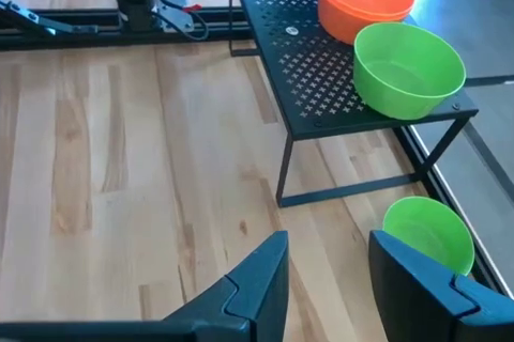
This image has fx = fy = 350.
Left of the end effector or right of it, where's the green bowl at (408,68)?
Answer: right
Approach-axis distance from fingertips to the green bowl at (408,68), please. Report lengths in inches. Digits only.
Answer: 13.4
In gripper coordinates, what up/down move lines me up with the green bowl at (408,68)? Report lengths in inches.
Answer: up by 1.8
